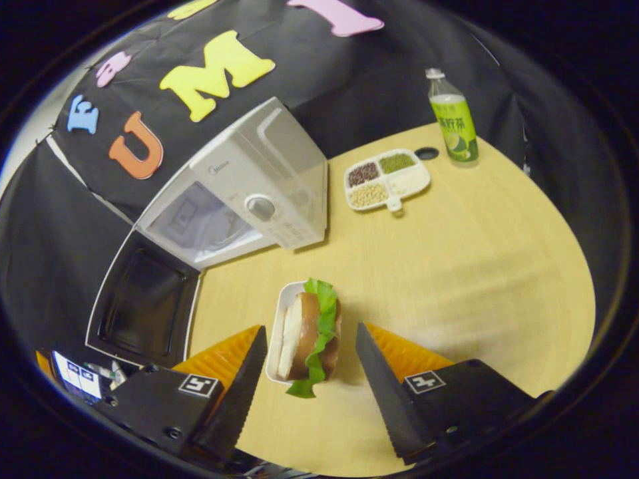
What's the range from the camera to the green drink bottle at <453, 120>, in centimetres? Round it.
24 cm

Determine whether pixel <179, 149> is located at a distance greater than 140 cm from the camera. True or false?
False

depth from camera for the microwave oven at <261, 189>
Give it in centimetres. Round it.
26 cm

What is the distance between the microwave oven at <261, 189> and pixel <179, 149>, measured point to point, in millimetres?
614 mm

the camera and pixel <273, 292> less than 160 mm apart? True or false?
False

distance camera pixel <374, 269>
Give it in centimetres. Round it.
30 cm

